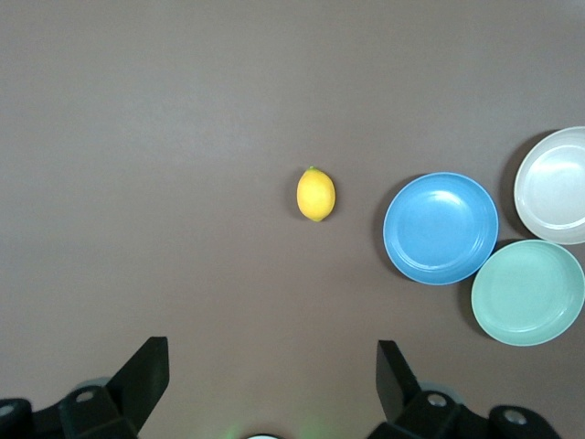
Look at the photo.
[INFO] the blue plate at pixel x=441, y=219 distance from lens (cm): 62.5
[INFO] the lemon at pixel x=315, y=189 width across (cm): 6.5
[INFO] the blue plate at pixel x=441, y=219 width, estimated (cm): 19.5
[INFO] camera range to the lemon at pixel x=315, y=189 (cm): 57.6
[INFO] direct distance the lemon at pixel x=315, y=189–the blue plate at pixel x=441, y=219 (cm): 23.6
